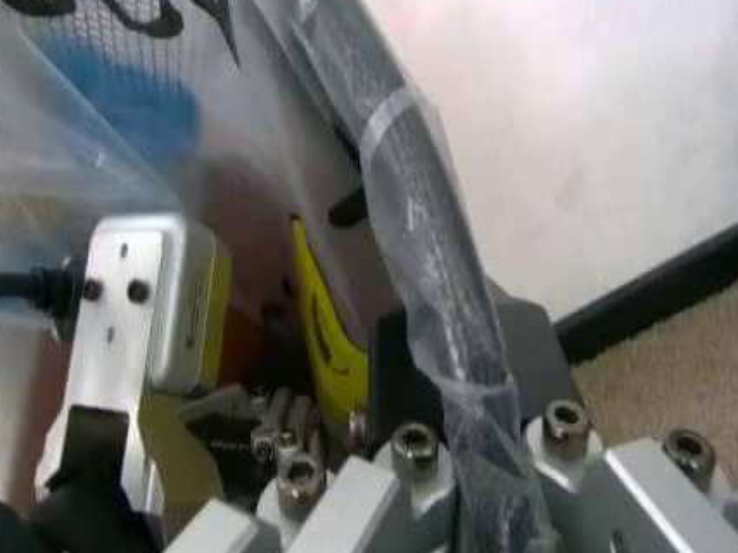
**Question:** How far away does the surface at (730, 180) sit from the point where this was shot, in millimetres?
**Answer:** The surface at (730, 180) sits about 505 mm away.

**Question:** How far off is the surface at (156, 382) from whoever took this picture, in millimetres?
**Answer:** The camera is 170 mm from the surface at (156, 382).

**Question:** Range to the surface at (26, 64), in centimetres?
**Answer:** Close to 15.5 cm.

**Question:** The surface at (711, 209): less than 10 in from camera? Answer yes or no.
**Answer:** No.

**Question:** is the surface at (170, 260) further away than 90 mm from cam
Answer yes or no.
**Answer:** Yes.

